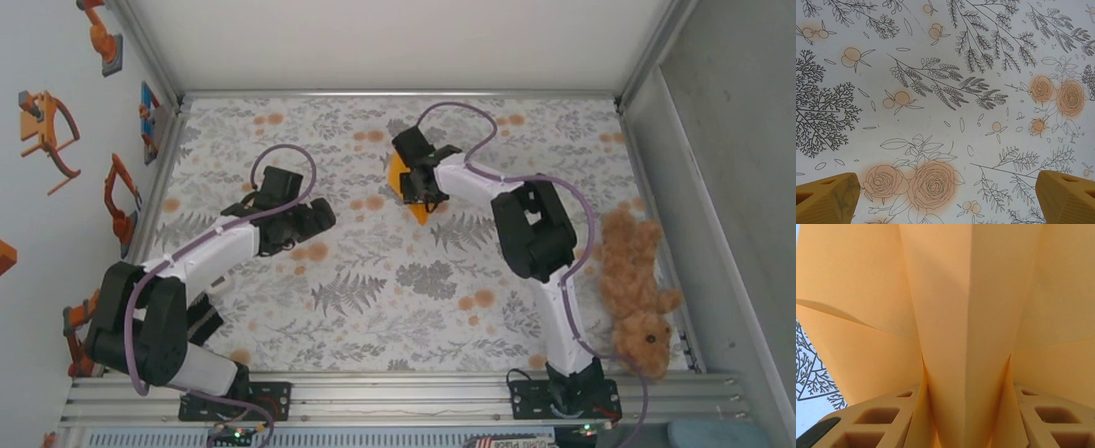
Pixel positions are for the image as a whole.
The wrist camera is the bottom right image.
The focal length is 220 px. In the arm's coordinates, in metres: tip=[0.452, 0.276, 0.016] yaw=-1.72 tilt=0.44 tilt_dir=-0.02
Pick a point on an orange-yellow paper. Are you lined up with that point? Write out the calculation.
Orange-yellow paper: at (970, 281)
Spot straight below the gripper: (966, 394)
Offset right in the picture: about 0.002 m
Offset up in the picture: about 0.045 m
Picture right, in the arm's axes = (cos(yaw), sin(yaw)) = (cos(-1.72), sin(-1.72)) = (-0.149, -0.989)
Picture up, in the arm's axes = (-sin(yaw), cos(yaw)) = (0.989, -0.149)
Move = offset right * picture right + offset up * picture up = 0.002 * (-0.149, -0.989) + 0.045 * (0.989, -0.149) = (0.044, -0.009) m
Goal = tip + move = (0.452, 0.276) + (0.044, -0.009) = (0.496, 0.267) m
Length of the move = sqrt(0.044^2 + (-0.009)^2) = 0.045 m
Lined up (within 0.02 m)? 0.045 >= 0.02, so no
